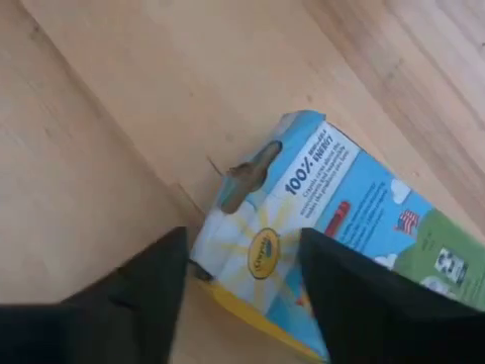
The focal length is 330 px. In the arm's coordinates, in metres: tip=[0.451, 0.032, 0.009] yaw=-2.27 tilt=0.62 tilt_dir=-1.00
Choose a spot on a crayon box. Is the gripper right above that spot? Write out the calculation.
Crayon box: pixel (332, 216)
Where the gripper would land: (250, 240)
Offset right in the picture ≈ 0.027 m
Offset up in the picture ≈ 0.008 m
Picture right, in the arm's axes = (cos(yaw), sin(yaw)) = (cos(-2.27), sin(-2.27)) = (-0.644, -0.765)
Picture up, in the arm's axes = (-sin(yaw), cos(yaw)) = (0.765, -0.644)
Move = offset right × picture right + offset up × picture up = 0.027 × (-0.644, -0.765) + 0.008 × (0.765, -0.644) = (-0.011, -0.026) m
Target = tip + move = (0.451, 0.032) + (-0.011, -0.026) = (0.440, 0.006) m
Distance to move = √((-0.011)² + (-0.026)²) = 0.028 m
Lined up (within 0.02 m)? 0.028 ≥ 0.02, so no
